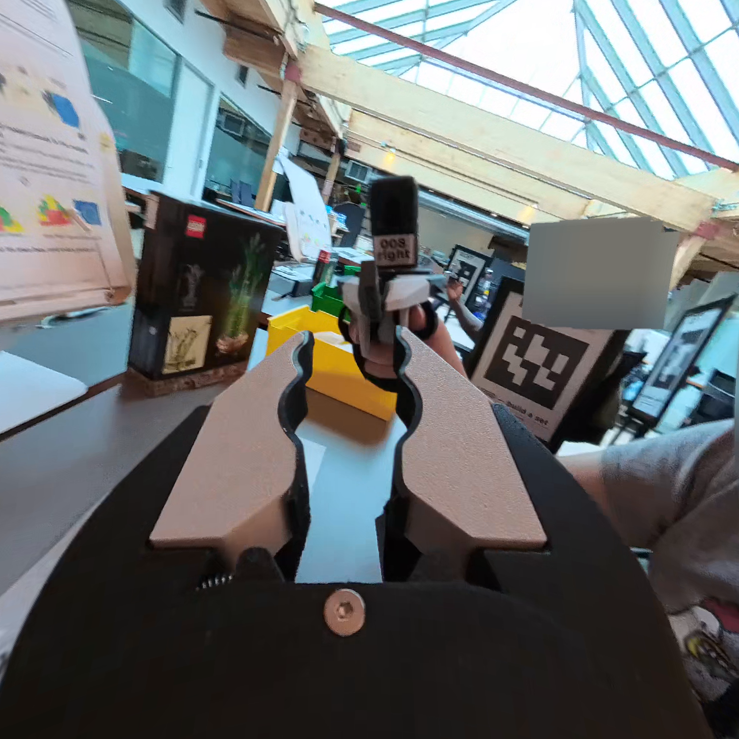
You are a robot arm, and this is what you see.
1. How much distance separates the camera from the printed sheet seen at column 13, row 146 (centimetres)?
30.1 centimetres
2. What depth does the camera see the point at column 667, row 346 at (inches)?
38.1 inches
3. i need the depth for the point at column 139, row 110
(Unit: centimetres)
475.5 centimetres
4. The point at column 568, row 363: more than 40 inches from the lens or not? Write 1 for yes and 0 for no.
0
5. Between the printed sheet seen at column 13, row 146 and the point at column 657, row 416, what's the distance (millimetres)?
1140 millimetres
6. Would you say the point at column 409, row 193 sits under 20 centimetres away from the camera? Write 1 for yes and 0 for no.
0
